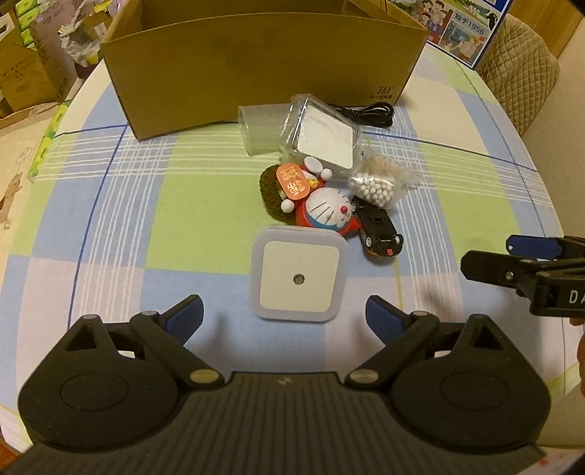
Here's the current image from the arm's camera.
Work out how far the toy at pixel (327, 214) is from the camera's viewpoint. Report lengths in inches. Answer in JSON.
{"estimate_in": 7.7}

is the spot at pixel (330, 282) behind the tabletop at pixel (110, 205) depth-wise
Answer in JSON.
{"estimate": false}

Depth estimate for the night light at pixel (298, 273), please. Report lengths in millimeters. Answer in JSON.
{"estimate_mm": 174}

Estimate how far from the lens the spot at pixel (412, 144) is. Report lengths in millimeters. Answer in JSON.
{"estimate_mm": 302}

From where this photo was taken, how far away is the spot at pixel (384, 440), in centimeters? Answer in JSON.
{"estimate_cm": 3.9}

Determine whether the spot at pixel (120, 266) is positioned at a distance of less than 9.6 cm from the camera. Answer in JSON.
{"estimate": false}

